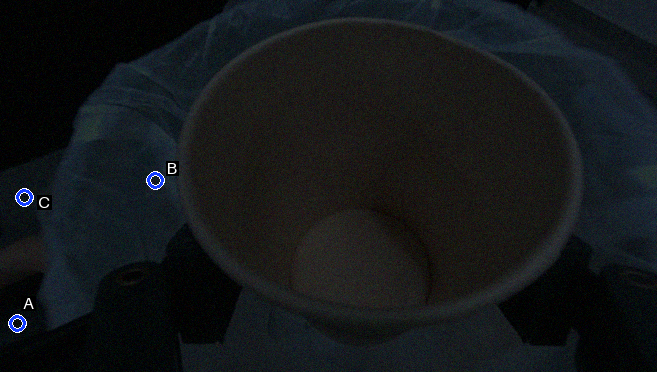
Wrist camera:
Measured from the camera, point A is 367 millimeters away.
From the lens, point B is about 182 millimeters away.
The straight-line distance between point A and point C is 885 millimeters.
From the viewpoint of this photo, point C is 1020 millimeters away.
